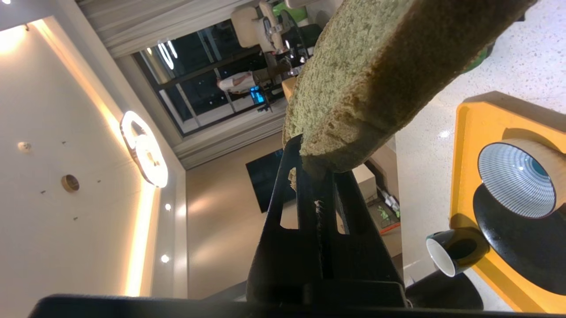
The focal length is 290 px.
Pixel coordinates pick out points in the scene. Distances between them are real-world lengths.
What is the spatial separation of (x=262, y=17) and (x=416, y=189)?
371.2 centimetres

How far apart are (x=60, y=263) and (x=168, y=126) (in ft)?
9.93

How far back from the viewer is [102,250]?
106.65 inches

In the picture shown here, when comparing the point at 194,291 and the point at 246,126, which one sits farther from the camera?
the point at 246,126

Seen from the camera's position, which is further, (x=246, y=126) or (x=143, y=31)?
(x=246, y=126)

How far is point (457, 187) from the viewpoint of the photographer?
613 millimetres

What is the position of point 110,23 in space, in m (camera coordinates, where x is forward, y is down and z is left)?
(3.764, -1.818, 2.317)

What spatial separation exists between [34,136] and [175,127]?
2.49 meters

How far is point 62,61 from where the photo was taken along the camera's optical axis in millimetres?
3411

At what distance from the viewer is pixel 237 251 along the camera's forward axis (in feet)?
11.70

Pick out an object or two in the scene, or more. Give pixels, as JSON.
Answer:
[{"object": "bread", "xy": [367, 75]}]

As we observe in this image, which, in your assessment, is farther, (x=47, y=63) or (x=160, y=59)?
(x=160, y=59)

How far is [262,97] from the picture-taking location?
484.7 cm

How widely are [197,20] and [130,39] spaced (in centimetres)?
96.9

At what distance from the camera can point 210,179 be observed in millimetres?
4849

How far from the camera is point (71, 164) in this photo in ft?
9.20

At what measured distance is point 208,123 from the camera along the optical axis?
5200mm

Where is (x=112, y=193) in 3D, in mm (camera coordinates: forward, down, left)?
(3262, 397, 1978)
